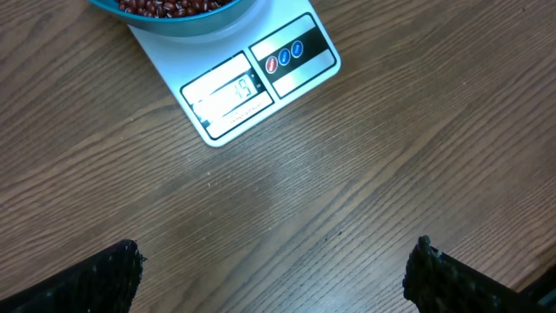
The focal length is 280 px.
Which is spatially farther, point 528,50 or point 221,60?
point 528,50

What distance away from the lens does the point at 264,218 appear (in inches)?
10.90

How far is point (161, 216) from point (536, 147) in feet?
1.34

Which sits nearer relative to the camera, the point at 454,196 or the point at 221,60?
the point at 221,60

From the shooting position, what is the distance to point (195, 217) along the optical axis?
0.884ft

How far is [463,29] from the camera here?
0.31 m

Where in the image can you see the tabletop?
(348, 191)

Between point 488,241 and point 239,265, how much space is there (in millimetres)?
269

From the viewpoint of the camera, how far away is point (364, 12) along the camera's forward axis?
11.53 inches

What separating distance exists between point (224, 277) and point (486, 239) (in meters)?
0.28

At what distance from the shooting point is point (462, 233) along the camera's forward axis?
30.1 centimetres

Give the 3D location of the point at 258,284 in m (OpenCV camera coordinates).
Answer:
(-0.020, 0.124, 0.275)

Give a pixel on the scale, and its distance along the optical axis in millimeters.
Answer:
(248, 80), 259 millimeters

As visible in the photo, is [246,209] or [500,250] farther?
[500,250]

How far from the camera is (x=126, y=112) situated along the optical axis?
0.26 m

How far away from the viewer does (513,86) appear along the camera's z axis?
0.31 m

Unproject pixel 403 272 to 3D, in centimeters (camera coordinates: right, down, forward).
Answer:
(13.0, 12.0, 29.3)

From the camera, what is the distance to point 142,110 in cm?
26.6

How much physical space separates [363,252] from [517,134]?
0.22m
